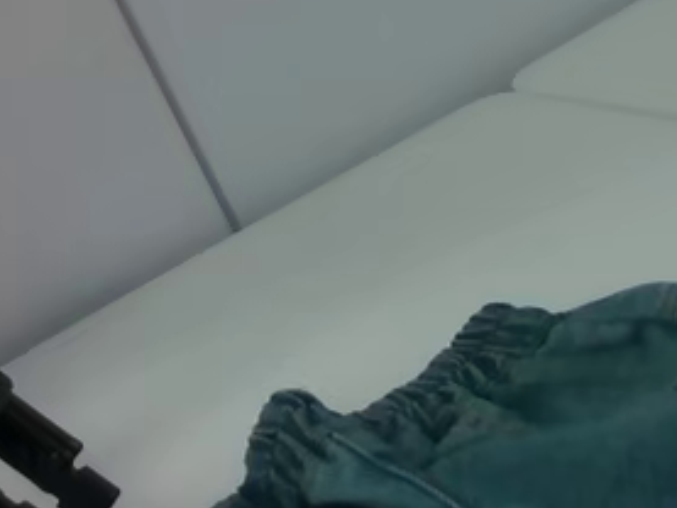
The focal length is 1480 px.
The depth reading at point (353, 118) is 97 centimeters.
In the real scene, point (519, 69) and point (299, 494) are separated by 51 centimeters, point to point.
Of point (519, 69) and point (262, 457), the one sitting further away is point (519, 69).
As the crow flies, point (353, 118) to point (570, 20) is 17 centimeters.
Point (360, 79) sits 96 centimeters from the camera.
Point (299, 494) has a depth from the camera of 57 centimeters.
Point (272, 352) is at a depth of 75 centimeters.
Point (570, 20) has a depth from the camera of 102 centimeters.
